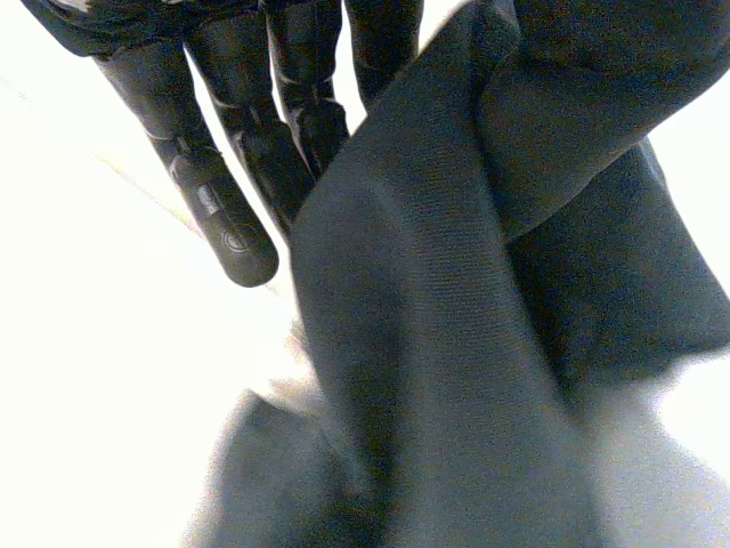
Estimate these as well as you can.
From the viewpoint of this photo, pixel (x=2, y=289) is 31.6 cm away.
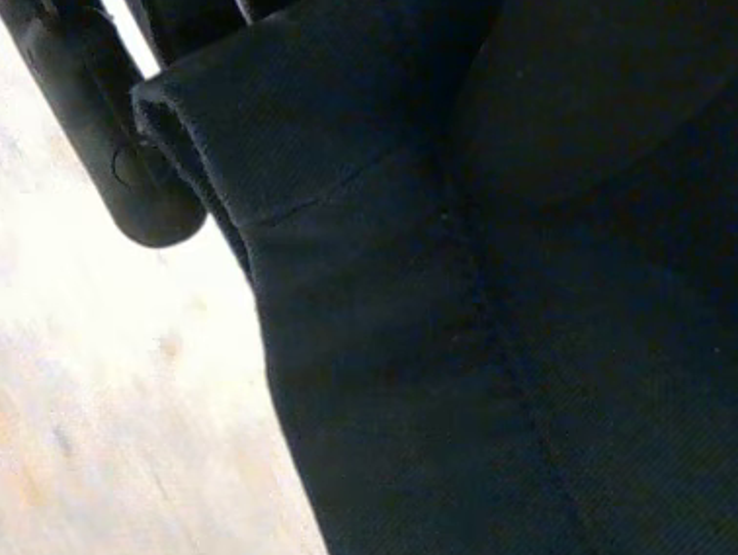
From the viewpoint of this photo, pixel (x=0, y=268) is 57.2 cm away.
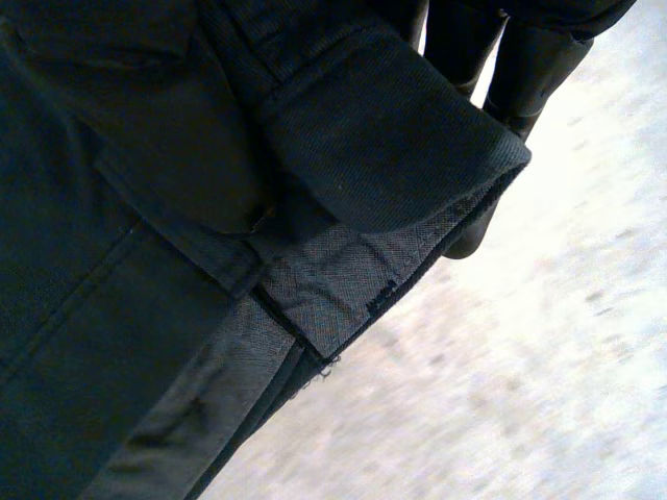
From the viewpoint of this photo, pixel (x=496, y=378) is 52.2 cm away.
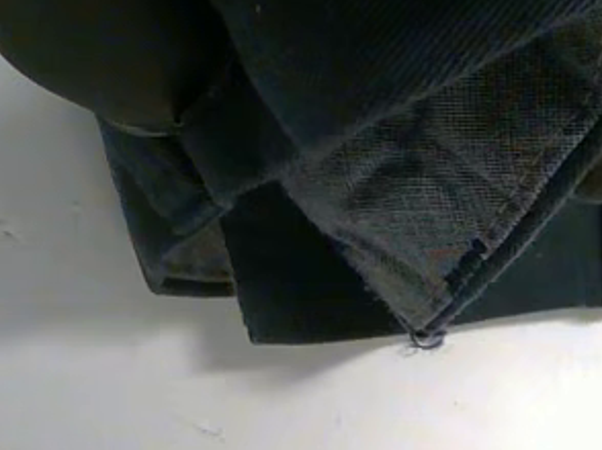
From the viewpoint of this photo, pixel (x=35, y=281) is 17.0 cm away.
